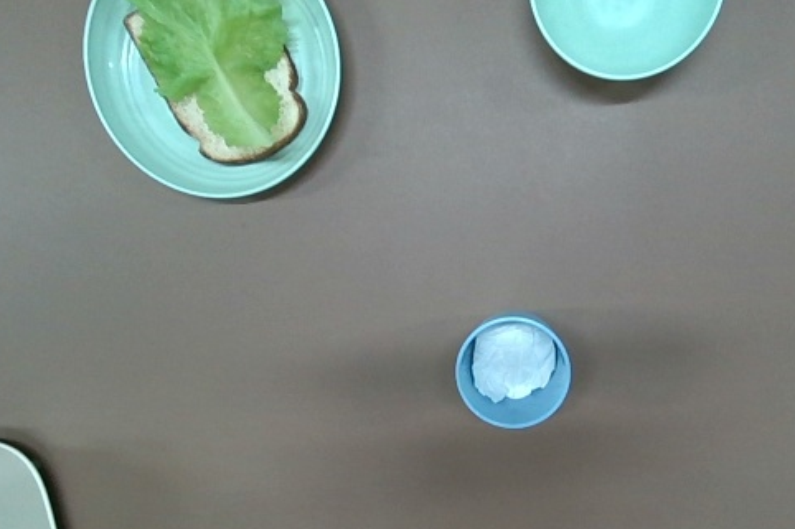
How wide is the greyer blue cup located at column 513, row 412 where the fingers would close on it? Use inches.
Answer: 3.4 inches
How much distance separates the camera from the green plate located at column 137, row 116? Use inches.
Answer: 20.0 inches
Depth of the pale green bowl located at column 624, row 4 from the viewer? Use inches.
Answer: 18.9 inches
